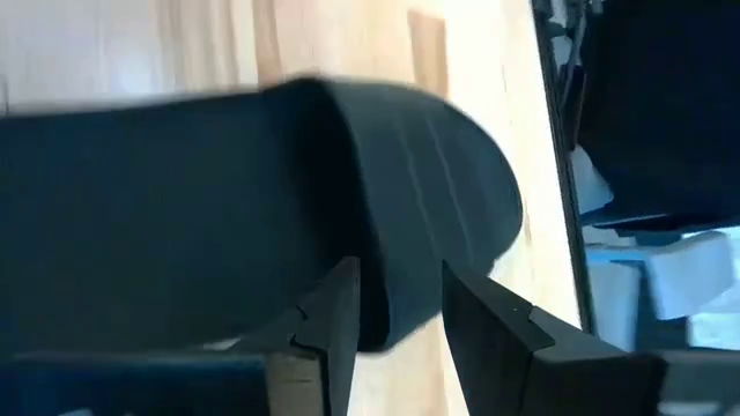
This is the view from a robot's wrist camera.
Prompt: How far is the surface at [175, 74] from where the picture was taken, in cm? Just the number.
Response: 15.3

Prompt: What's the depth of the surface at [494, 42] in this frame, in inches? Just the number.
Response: 11.1

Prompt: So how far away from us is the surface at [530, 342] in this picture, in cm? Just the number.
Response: 6.1

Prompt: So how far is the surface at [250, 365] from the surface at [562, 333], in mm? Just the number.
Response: 54

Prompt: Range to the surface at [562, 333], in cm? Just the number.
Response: 6.4

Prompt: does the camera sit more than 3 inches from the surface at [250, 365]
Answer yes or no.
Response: No

